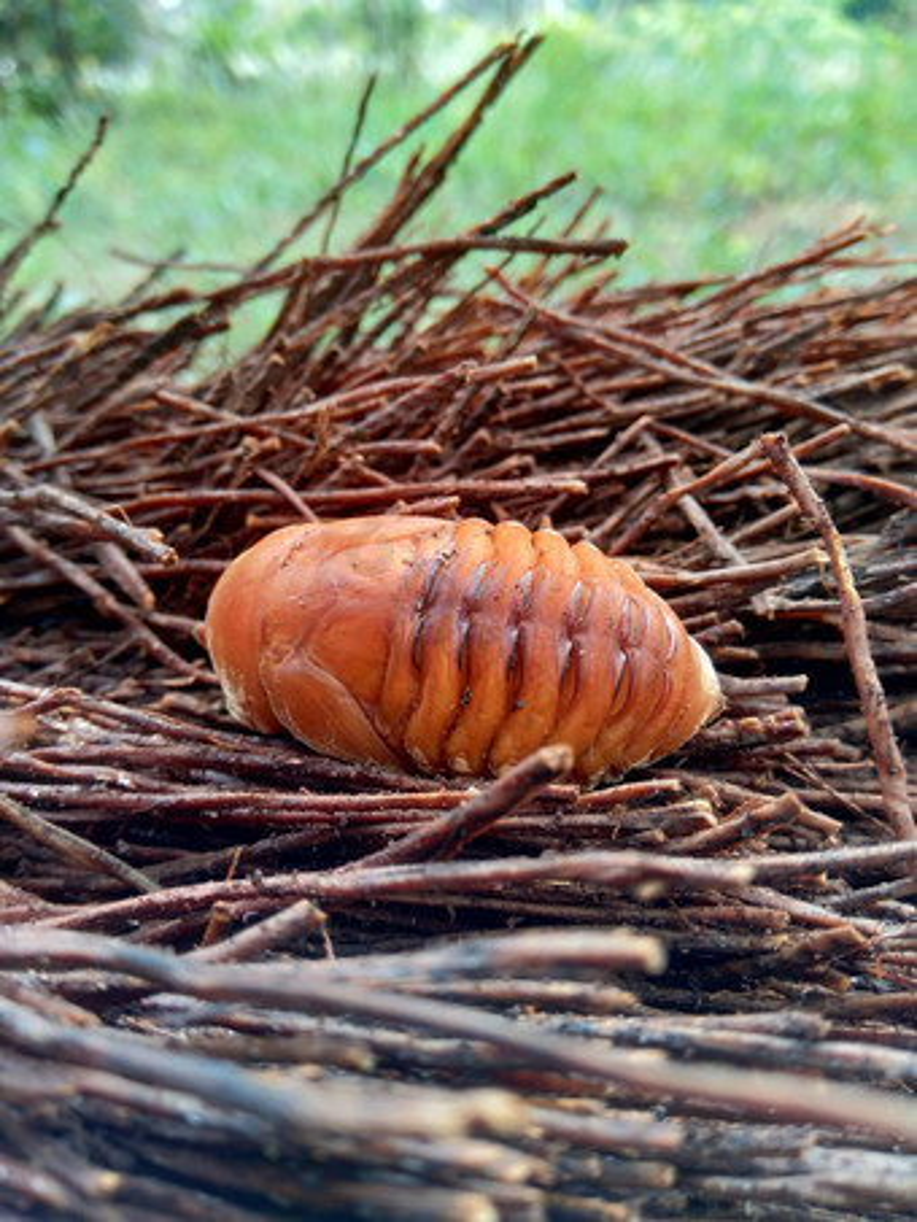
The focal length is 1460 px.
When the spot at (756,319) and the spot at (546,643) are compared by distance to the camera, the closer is the spot at (546,643).
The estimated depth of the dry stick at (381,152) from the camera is 19.4 cm.
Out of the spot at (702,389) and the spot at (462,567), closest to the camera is the spot at (462,567).
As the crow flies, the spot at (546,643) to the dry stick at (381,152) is 8.0 cm.
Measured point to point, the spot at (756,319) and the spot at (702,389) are 2.0 cm apart.
